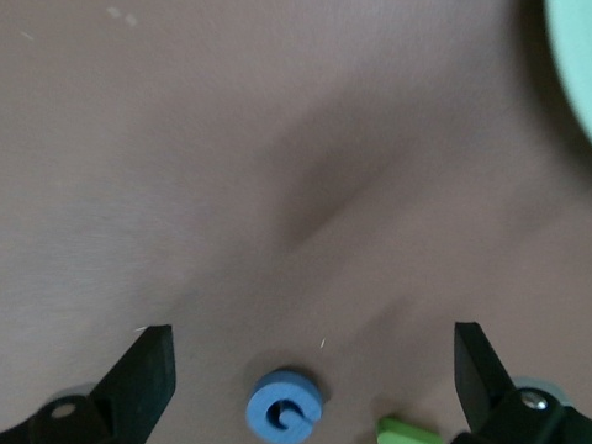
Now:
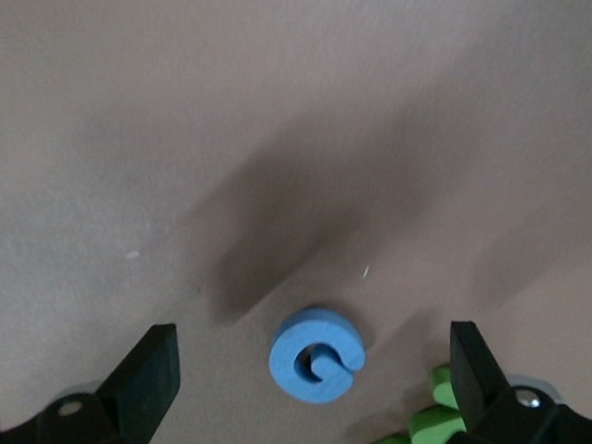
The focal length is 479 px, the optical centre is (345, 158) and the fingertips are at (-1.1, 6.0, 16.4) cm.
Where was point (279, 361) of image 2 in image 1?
[254, 412]
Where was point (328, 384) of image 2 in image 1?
[292, 431]
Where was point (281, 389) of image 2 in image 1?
[255, 434]
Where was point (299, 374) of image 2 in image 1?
[269, 423]
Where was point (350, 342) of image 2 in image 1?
[310, 399]
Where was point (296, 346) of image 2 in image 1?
[267, 401]
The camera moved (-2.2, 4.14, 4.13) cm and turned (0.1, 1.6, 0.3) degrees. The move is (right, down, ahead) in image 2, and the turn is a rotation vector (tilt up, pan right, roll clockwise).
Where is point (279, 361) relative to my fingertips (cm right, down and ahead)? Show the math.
Same point in image 1: (254, 412)
Lens distortion: small
Without the rotation = (254, 412) rotated by (-0.1, -1.6, -0.3) degrees = (241, 415)
Parallax in y = 415 - 361 = 54 px
Pixels from centre = 415 - 158 = 257 px
Depth = (focal length · move down - pixels from centre · move ahead) / parallax = (479 · 4.14 - 257 · 4.13) / 54 = (1983.06 - 1061.41) / 54 = 921.65 / 54 = 17.1 cm
Right of the camera = (x - centre x) · depth / focal length = (279 - 345) · 17.1 / 479 = -2.4 cm
Down from the camera = (y - centre y) · depth / focal length = (361 - 158) · 17.1 / 479 = 7.2 cm
Offset = (right, down, depth) - fingertips = (-2.4, 7.2, 17.1) - (-1.1, 6.0, 16.4) = (-1.3, 1.2, 0.7) cm
Would the fingertips close on that exact spot? maybe
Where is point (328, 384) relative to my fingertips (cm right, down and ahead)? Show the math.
Same point in image 1: (292, 431)
Lens distortion: small
Without the rotation = (292, 431) rotated by (-0.1, -1.6, -0.3) degrees = (280, 433)
Parallax in y = 433 - 384 = 49 px
Pixels from centre = 433 - 158 = 275 px
Depth = (focal length · move down - pixels from centre · move ahead) / parallax = (479 · 4.14 - 275 · 4.13) / 49 = (1983.06 - 1135.75) / 49 = 847.31 / 49 = 17.3 cm
Right of the camera = (x - centre x) · depth / focal length = (328 - 345) · 17.3 / 479 = -0.6 cm
Down from the camera = (y - centre y) · depth / focal length = (384 - 158) · 17.3 / 479 = 8.2 cm
Offset = (right, down, depth) - fingertips = (-0.6, 8.2, 17.3) - (-1.1, 6.0, 16.4) = (0.5, 2.2, 0.9) cm
Would the fingertips close on that exact spot? no
